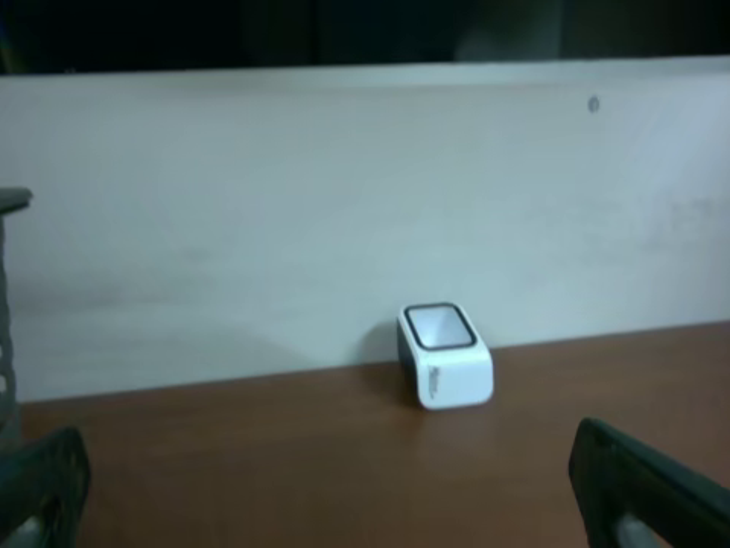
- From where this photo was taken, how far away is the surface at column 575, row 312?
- That's 29.5 inches.
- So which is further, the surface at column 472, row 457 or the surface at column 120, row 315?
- The surface at column 120, row 315 is further.
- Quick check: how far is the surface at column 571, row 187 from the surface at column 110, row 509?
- Best guess: 26.0 inches.
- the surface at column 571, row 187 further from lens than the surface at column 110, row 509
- Yep
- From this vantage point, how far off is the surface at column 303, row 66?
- 23.5 inches from the camera.
